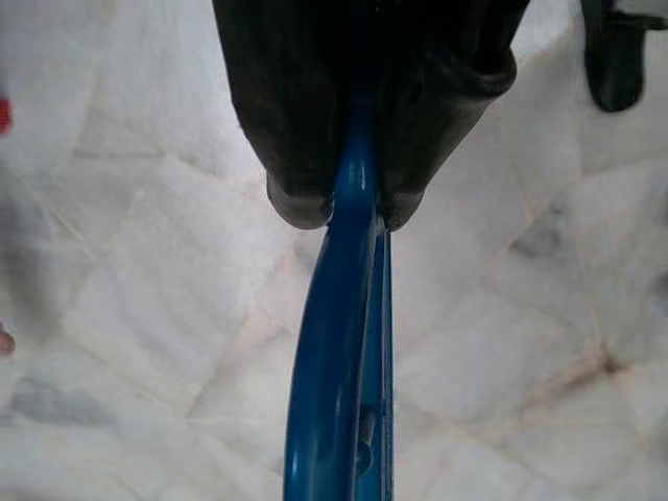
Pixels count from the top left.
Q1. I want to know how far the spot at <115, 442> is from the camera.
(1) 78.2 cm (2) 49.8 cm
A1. (1)

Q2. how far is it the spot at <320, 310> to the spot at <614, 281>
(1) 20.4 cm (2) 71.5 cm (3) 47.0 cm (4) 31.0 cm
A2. (2)

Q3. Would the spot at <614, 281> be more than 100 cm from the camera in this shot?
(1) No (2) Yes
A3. (1)

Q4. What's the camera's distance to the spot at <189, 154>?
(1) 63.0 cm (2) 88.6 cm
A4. (1)

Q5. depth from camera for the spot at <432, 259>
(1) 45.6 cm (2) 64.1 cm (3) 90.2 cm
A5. (2)

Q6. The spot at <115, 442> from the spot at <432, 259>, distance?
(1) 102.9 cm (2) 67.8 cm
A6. (2)

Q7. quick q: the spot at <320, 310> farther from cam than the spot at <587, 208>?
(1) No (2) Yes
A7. (1)

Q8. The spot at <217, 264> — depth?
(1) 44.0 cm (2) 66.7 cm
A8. (2)

